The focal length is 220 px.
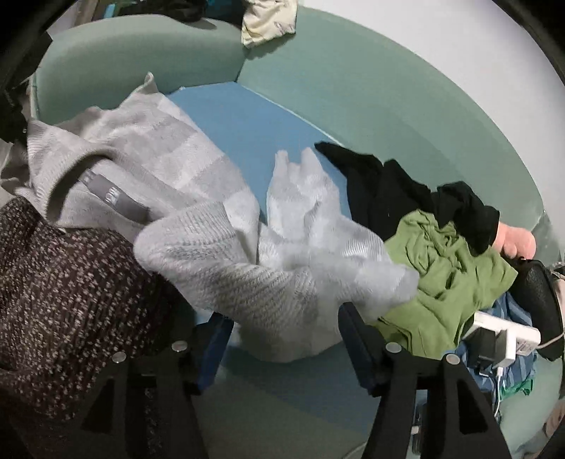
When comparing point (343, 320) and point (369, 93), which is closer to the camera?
point (343, 320)

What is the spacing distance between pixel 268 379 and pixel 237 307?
0.11m

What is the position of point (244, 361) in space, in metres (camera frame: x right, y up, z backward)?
(-0.034, -0.109, -0.177)

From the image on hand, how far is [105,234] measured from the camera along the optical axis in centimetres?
12.5

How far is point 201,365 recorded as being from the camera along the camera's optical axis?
6.5 centimetres

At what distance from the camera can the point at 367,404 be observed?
18.6 centimetres

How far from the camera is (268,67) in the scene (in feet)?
1.53

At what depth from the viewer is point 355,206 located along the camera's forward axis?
1.145ft

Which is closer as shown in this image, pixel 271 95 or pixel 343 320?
pixel 343 320

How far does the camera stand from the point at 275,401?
0.534ft

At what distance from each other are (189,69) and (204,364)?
59.7 cm

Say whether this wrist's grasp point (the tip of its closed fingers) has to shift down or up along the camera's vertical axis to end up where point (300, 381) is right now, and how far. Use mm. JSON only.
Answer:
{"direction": "down", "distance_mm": 100}

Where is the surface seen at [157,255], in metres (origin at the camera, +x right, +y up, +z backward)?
(-0.059, -0.006, -0.092)

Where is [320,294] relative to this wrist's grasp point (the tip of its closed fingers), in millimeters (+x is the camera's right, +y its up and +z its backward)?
(23, 4, -4)

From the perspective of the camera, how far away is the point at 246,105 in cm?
45.9

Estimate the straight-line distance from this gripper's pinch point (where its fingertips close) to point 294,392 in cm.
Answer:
11.8

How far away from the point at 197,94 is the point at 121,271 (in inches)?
19.69

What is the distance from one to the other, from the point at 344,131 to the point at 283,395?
53.7cm

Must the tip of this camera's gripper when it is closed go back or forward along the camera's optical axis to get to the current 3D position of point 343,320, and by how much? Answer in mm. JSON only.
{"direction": "back", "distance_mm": 27}

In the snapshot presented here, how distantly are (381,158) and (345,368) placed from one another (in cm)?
45.1

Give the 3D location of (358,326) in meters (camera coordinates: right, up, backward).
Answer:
(0.034, -0.037, -0.088)

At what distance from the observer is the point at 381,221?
32.3 cm

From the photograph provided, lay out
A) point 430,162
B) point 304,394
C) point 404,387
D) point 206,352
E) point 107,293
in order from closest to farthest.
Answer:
1. point 404,387
2. point 206,352
3. point 107,293
4. point 304,394
5. point 430,162

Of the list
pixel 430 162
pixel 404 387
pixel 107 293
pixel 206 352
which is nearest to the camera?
pixel 404 387

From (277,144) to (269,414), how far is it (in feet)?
1.41

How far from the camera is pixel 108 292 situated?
0.10 metres

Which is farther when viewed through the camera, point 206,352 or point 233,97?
point 233,97
